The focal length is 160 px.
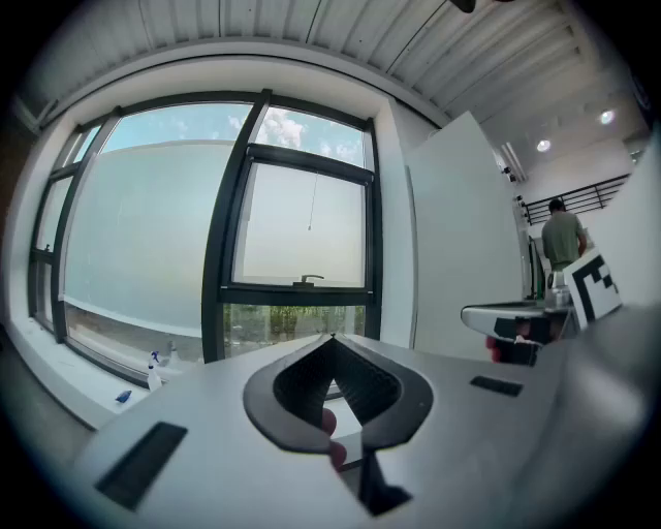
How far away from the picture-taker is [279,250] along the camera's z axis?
0.857 m

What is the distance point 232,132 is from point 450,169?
4.265 ft

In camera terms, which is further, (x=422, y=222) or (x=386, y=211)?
(x=386, y=211)

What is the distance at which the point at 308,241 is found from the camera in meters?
0.922

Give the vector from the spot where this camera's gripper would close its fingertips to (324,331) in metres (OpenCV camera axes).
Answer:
(-0.050, 0.387, 0.837)

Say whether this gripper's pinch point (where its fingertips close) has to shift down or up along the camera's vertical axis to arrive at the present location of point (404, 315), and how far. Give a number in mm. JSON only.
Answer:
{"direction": "down", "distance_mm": 218}

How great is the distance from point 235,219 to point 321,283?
591mm

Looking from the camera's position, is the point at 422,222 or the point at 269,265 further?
the point at 269,265

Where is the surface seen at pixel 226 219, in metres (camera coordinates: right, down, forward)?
(-0.522, -0.213, 0.680)

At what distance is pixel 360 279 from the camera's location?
1005mm

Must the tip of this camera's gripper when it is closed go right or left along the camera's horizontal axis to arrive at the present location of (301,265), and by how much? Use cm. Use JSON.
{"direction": "left", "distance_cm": 18.4}

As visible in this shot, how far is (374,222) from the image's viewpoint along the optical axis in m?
0.989

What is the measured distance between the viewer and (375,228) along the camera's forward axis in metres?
0.977

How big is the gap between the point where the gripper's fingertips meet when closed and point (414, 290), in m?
0.700

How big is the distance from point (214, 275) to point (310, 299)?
49.9 centimetres

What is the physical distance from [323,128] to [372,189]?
70.1 centimetres

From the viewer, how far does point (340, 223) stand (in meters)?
1.010

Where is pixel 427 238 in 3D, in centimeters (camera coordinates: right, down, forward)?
(43.5, -11.0, 64.3)

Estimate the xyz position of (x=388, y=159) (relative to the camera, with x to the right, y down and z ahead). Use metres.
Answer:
(0.397, -0.712, 0.933)

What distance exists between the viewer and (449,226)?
530 mm

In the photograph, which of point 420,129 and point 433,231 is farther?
point 420,129

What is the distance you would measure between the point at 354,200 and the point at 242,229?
0.766m

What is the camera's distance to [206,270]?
0.619 meters

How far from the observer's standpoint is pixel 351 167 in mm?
970

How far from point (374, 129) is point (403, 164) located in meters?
0.664
